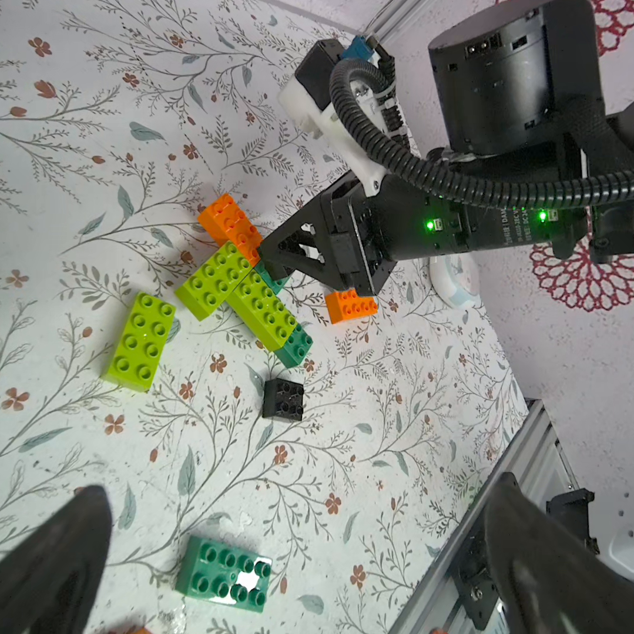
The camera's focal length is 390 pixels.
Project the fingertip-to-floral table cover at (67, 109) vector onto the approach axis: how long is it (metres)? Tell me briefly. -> Estimated 0.295 metres.
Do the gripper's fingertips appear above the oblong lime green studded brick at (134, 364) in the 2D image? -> No.
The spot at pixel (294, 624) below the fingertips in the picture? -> Yes.
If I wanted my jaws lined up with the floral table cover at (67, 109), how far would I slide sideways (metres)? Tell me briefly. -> 0.198 metres to the left.
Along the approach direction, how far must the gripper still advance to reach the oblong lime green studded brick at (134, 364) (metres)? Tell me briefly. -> Close to 0.165 metres.
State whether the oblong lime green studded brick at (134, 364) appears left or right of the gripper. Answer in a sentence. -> Pretty sure it's left.
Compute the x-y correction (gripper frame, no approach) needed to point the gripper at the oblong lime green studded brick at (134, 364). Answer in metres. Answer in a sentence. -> Go 0.121 metres to the left and 0.089 metres down.
